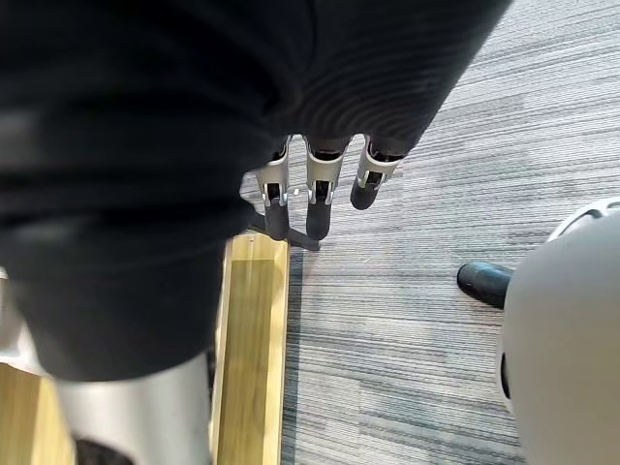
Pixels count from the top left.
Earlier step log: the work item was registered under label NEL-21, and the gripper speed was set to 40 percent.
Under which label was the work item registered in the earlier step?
The work item was registered under label NEL-21.

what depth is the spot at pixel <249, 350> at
0.578 m

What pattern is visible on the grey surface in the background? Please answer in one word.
Streaks

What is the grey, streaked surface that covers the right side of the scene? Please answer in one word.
Floor

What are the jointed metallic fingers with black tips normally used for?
Gripping and handling objects

